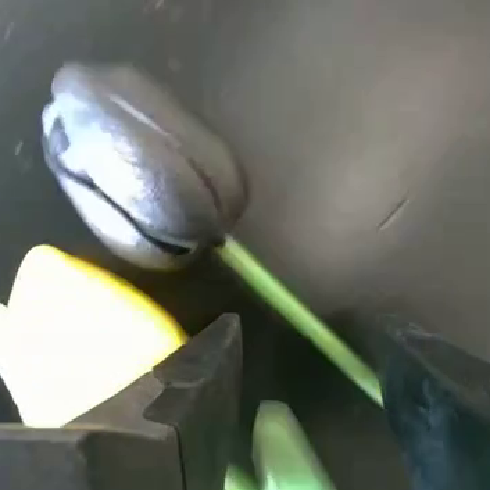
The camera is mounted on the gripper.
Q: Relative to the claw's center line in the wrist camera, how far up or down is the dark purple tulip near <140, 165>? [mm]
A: 40 up
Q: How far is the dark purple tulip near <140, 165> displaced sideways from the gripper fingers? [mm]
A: 37 to the left
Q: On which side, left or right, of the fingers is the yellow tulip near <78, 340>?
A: left
